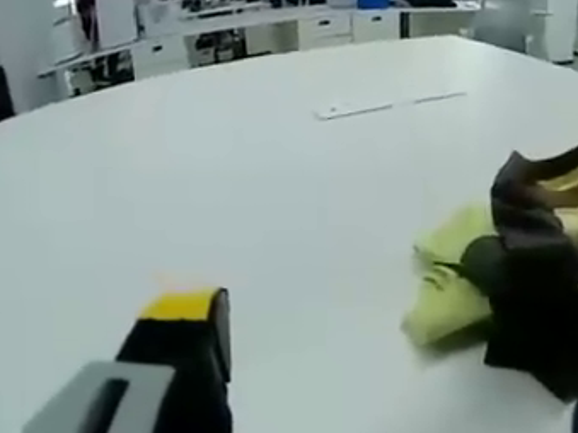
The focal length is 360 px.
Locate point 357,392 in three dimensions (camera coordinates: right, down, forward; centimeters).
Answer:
(3.4, 11.3, 20.6)

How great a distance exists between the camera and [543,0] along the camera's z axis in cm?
277.4

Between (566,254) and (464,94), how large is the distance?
57.2 cm

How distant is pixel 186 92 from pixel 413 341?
31.81 inches

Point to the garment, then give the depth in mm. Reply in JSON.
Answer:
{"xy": [544, 244], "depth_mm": 151}

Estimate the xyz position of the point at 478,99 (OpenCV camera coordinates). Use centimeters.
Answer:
(34.9, -21.4, 57.5)

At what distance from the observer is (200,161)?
1.676 feet

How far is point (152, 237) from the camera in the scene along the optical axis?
0.37 metres

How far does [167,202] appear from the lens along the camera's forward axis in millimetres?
430

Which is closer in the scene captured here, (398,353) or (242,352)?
(398,353)

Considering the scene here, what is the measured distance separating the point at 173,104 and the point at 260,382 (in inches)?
27.42

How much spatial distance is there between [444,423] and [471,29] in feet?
10.51

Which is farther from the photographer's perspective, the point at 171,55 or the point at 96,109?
the point at 171,55

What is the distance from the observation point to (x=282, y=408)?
0.21 meters

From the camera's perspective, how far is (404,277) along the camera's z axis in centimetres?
27.8

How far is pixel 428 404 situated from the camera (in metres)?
0.19

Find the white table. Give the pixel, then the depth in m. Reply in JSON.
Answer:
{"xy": [142, 184], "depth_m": 0.476}

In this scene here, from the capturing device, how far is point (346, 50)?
3.443ft

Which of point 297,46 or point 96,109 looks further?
point 297,46
